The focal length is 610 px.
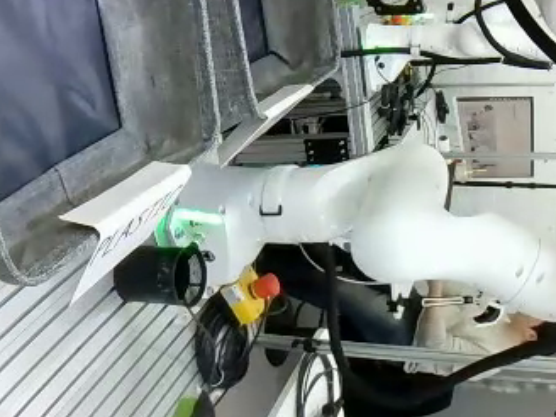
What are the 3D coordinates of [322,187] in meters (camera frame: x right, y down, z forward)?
(0.061, -0.030, 0.847)

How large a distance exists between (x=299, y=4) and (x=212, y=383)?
0.64 metres

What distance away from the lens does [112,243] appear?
47.2cm

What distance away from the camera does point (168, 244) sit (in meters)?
0.90

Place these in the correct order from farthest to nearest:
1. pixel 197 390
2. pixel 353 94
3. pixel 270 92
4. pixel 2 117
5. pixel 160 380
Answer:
pixel 353 94, pixel 197 390, pixel 160 380, pixel 270 92, pixel 2 117

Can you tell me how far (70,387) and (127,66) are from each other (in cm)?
40.6

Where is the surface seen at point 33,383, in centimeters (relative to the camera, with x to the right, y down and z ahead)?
(-29.3, 19.9, 66.6)

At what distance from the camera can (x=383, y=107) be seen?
208.9 cm

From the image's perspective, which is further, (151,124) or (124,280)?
(124,280)

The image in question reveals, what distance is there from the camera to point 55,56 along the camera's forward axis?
19.72 inches

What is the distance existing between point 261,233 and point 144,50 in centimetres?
38.5

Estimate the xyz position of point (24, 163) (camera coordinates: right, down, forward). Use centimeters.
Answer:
(-20.7, -4.0, 47.5)

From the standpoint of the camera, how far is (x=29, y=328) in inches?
26.28

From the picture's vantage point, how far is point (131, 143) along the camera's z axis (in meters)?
0.59

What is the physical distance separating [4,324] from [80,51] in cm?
31.4

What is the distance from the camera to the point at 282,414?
1.05 metres

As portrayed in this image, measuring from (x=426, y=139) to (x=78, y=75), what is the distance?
2.18 metres

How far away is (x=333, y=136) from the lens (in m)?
2.04

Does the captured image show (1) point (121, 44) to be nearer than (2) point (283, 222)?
Yes

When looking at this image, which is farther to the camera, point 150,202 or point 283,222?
point 283,222

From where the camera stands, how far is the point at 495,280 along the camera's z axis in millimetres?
729

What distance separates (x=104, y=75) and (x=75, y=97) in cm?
4.5

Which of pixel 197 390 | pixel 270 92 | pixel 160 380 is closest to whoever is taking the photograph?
pixel 270 92
